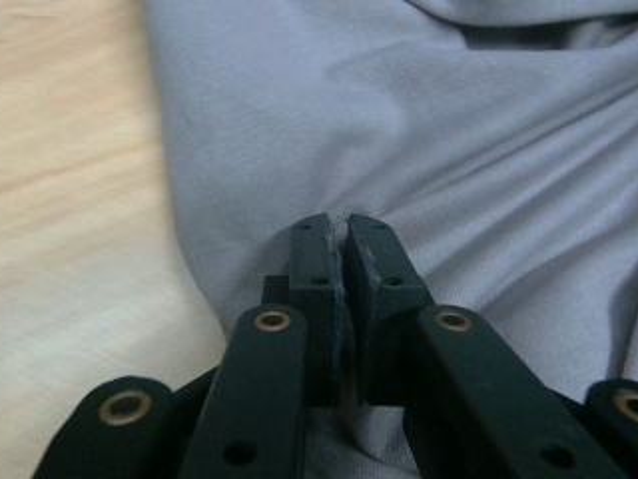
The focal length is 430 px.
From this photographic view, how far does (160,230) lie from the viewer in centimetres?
11.4

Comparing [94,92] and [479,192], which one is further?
[94,92]

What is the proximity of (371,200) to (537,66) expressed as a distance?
64mm

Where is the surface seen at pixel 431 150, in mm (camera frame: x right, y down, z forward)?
(29, -23, 113)

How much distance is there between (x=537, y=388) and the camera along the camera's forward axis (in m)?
0.058

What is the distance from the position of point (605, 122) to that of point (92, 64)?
15.9cm

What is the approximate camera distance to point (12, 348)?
0.100 metres

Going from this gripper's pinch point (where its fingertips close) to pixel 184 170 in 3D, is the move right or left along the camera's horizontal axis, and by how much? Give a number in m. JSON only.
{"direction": "left", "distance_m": 0.036}

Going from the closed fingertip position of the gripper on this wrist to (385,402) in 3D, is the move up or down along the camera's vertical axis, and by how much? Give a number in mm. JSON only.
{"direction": "down", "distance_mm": 23}

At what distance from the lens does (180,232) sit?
0.104 metres

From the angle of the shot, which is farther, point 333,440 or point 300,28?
point 300,28

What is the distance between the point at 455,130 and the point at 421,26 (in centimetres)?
4.9

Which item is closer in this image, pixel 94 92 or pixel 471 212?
pixel 471 212

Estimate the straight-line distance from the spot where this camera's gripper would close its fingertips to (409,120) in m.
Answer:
0.044

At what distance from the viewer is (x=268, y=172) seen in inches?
3.98

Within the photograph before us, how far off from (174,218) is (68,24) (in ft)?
0.296

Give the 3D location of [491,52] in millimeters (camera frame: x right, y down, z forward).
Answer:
(50, -54, 127)

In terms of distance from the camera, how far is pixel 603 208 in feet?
0.372

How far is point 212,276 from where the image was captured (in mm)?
94

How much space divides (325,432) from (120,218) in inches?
3.05

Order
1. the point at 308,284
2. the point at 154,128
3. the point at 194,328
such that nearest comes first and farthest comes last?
the point at 308,284 < the point at 194,328 < the point at 154,128

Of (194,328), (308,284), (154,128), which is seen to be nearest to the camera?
(308,284)

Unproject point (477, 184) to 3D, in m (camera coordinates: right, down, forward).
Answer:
(0.040, -0.014, 0.111)

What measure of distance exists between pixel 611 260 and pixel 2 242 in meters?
0.152

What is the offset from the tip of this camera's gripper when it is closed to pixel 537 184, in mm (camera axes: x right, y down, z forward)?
(52, -22, 0)

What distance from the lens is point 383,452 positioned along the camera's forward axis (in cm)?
8.2

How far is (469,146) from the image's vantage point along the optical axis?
11.5 cm
